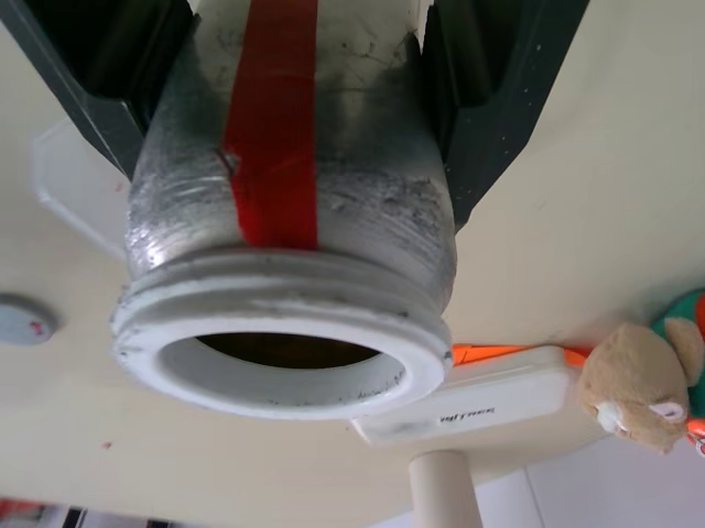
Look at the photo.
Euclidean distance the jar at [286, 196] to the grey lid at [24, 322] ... 12.4 in
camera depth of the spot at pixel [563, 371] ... 13.4 in
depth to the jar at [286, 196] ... 2.1 in
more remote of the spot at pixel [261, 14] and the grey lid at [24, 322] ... the grey lid at [24, 322]
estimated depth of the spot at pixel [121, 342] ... 2.2 in
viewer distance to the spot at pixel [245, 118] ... 2.2 in
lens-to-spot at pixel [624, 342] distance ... 11.4 in
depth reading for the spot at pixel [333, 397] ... 2.7 in
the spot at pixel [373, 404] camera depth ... 2.6 in
